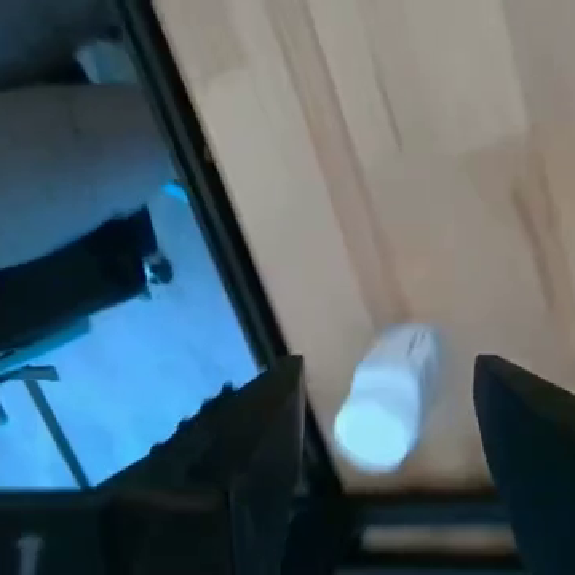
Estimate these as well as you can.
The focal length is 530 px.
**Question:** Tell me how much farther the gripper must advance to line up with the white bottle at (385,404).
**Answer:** ~12.1 centimeters

